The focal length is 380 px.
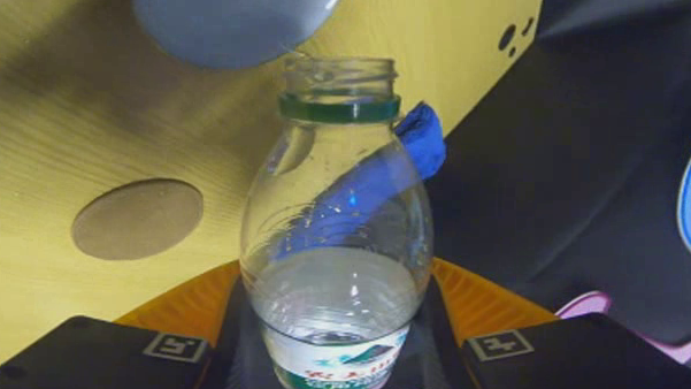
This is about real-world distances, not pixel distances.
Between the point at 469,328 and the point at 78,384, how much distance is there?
0.098 meters

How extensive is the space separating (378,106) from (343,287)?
5.6 centimetres

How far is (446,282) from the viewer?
0.123 m

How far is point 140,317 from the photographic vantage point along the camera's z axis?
0.310 feet

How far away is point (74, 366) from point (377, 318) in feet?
0.275

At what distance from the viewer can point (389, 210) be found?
0.102 m

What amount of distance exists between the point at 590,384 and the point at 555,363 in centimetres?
1.2

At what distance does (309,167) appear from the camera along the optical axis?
98 mm

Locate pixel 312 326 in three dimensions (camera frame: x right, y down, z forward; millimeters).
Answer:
(-9, 44, 105)

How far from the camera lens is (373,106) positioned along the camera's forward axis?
0.093 m

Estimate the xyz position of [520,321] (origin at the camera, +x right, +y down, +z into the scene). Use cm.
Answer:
(5.0, 4.2, 9.5)

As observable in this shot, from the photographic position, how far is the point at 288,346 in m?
0.114

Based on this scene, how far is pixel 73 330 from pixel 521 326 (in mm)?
120

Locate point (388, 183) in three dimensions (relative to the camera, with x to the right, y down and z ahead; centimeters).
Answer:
(1.2, -0.3, 10.1)

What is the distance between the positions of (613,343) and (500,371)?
33 mm

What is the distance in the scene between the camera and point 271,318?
109mm

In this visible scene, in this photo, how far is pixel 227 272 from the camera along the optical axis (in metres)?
0.132

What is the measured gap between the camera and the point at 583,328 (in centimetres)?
7.9
